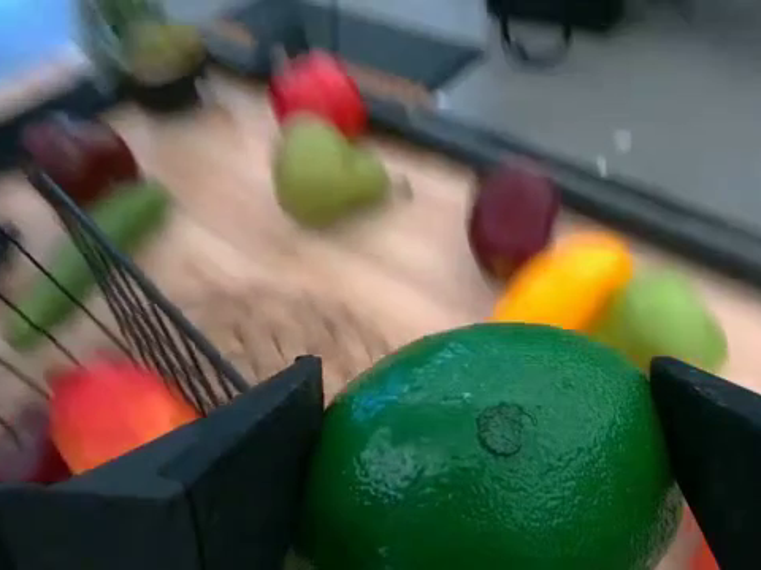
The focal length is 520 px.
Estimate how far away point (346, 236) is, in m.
0.425
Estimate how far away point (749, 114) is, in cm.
186.3
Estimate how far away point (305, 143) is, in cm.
39.3
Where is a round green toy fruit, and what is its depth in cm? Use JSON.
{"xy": [487, 448], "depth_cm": 8.0}
